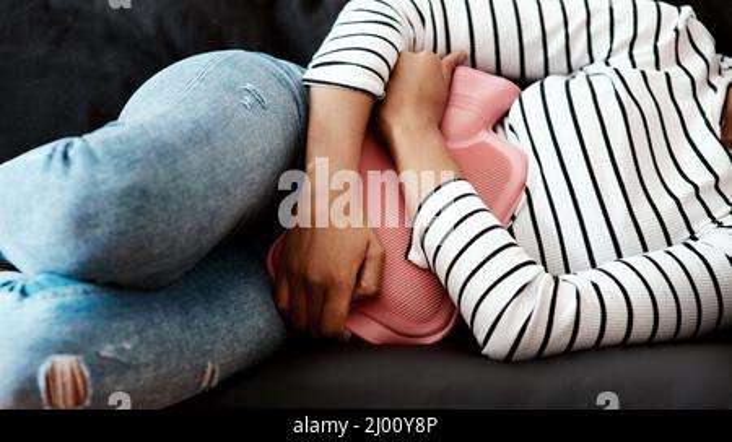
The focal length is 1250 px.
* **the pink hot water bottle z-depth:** 129.0 centimeters
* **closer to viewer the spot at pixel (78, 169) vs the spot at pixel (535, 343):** The spot at pixel (78, 169)
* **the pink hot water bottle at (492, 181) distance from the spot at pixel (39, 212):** 47.7 centimeters
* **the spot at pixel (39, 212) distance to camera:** 102.7 centimeters
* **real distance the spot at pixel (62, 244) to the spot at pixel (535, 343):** 44.8 centimeters
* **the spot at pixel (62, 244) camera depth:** 102.7 centimeters
